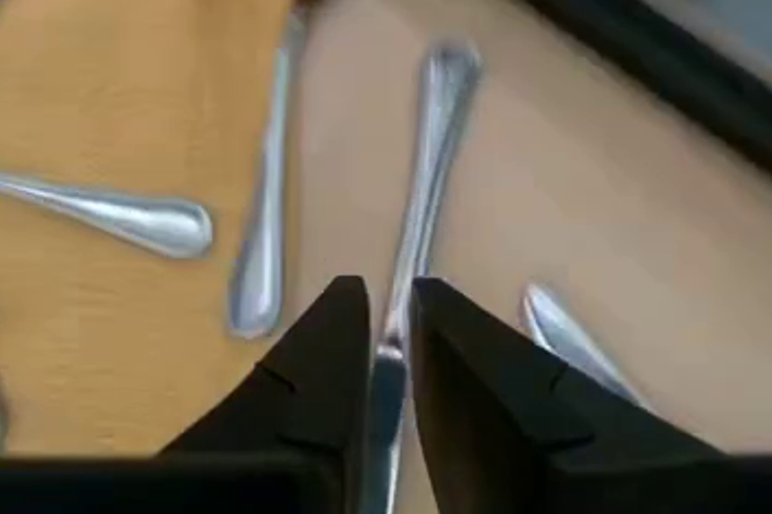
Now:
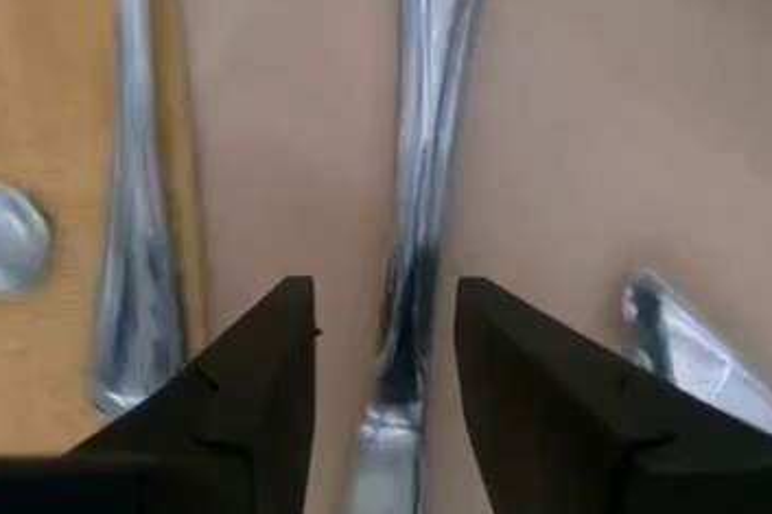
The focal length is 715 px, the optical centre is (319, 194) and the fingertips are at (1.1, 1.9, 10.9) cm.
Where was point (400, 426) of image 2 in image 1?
[399, 352]
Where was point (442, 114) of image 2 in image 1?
[434, 190]
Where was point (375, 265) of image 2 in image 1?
[391, 267]
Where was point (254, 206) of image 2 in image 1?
[328, 227]
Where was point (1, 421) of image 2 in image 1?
[174, 329]
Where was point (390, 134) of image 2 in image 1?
[405, 198]
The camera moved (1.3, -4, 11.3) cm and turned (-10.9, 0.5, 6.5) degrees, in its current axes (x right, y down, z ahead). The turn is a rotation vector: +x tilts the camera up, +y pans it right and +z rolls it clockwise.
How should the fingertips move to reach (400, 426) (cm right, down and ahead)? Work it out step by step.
In image 1: (399, 352)
Lens distortion: small
Corrected for the turn = (399, 352) rotated by (10.9, -0.5, -6.5) degrees = (400, 204)
Parallax in y = 204 - 426 = -222 px
Pixels from centre = 204 - 194 = 10 px
Depth = (focal length × move down - pixels from centre × move ahead) / parallax = (715 × (-4) - 10 × 11.3) / (-222) = (-2860 - 113) / (-222) = -2973 / (-222) = 13.4 cm
Right of the camera = (x - centre x) × depth / focal length = (400 - 319) × 13.4 / 715 = 1.5 cm
Down from the camera = (y - centre y) × depth / focal length = (426 - 194) × 13.4 / 715 = 4.3 cm
From the fingertips = (right, down, depth) - fingertips = (1.5, 4.3, 13.4) - (1.1, 1.9, 10.9) = (0.4, 2.4, 2.5) cm
If I closed now, would that point be between the fingertips? no
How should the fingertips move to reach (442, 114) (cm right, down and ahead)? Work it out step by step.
In image 1: (434, 190)
Lens distortion: small
Corrected for the turn = (434, 190) rotated by (10.9, -0.5, -6.5) degrees = (421, 39)
Parallax in y = 39 - 114 = -75 px
Pixels from centre = 39 - 194 = -155 px
Depth = (focal length × move down - pixels from centre × move ahead) / parallax = (715 × (-4) - (-155) × 11.3) / (-75) = (-2860 - (-1751.5)) / (-75) = -1108.5 / (-75) = 14.8 cm
Right of the camera = (x - centre x) × depth / focal length = (442 - 319) × 14.8 / 715 = 2.5 cm
Down from the camera = (y - centre y) × depth / focal length = (114 - 194) × 14.8 / 715 = -1.7 cm
From the fingertips = (right, down, depth) - fingertips = (2.5, -1.7, 14.8) - (1.1, 1.9, 10.9) = (1.4, -3.6, 3.9) cm
If I closed now, would that point be between the fingertips? no
